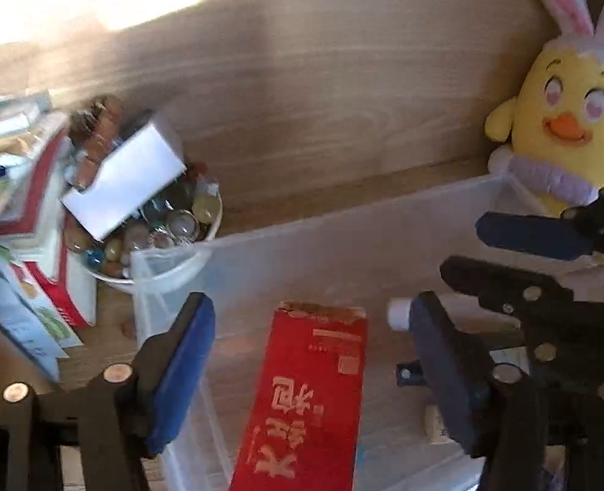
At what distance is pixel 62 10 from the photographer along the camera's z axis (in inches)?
6.45

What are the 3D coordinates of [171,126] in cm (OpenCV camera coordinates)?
(-9.5, -8.4, 24.9)

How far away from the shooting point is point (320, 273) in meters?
0.242

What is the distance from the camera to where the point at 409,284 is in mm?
270

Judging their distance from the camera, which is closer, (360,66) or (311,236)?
(311,236)

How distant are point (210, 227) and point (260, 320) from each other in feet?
0.225

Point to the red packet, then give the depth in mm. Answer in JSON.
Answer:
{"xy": [307, 420], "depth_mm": 174}

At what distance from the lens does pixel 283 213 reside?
1.059ft

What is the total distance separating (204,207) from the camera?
0.765ft

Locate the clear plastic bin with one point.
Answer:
(313,236)

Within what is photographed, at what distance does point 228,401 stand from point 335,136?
222 mm

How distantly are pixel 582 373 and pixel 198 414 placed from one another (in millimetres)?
190

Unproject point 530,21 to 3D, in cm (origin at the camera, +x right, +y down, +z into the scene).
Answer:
(22.5, -21.3, 26.9)

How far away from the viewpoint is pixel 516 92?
0.333 m

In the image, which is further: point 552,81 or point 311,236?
point 552,81

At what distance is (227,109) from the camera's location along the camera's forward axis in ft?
0.846

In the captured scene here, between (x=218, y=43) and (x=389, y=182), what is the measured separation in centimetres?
20.7

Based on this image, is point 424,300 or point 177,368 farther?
point 424,300

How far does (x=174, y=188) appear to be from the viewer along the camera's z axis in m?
0.237
